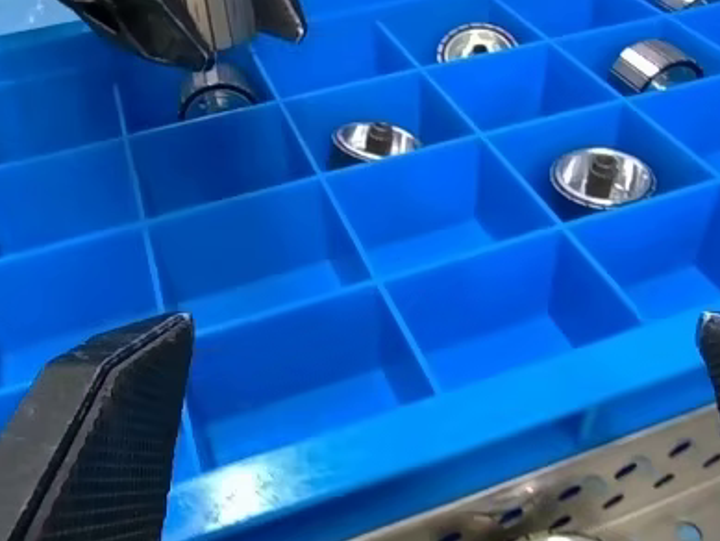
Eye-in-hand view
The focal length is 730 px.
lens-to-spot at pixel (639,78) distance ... 276 millimetres
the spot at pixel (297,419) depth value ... 200 millimetres
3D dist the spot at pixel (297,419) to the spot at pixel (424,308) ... 47 millimetres
